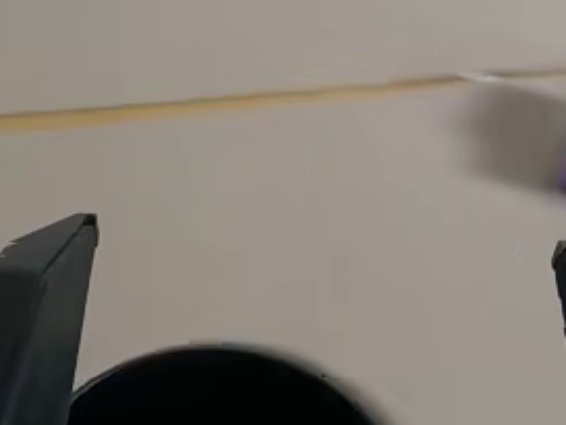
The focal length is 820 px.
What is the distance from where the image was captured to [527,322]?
353 millimetres

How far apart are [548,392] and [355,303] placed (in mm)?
85

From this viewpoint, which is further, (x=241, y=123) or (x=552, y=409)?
(x=241, y=123)

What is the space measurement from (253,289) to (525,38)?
11.67 inches

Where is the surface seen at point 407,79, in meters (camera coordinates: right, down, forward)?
(0.074, -0.080, 0.494)

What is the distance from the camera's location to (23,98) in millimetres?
448

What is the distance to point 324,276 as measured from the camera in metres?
0.364

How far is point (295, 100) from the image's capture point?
1.534 ft

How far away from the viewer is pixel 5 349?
3.28 inches

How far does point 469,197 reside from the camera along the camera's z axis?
16.30 inches

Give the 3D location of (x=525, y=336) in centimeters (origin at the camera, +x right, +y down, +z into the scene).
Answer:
(10.2, 5.2, 34.7)

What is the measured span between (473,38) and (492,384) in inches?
11.20

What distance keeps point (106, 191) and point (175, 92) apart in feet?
0.305

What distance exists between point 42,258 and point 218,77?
0.388 meters

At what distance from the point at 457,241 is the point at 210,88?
0.171 m

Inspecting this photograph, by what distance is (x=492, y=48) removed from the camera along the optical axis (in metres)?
0.532

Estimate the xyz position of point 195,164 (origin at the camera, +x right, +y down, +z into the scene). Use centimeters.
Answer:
(-4.5, -2.5, 41.7)

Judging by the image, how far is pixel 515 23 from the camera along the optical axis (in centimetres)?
55.8

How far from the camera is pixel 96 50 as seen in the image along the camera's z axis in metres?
0.491
